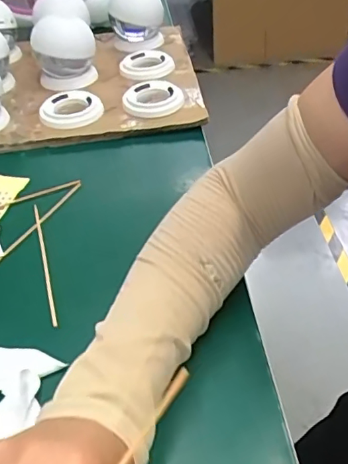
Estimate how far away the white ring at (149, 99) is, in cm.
59.8
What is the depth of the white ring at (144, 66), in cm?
66.7
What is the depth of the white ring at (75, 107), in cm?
58.2
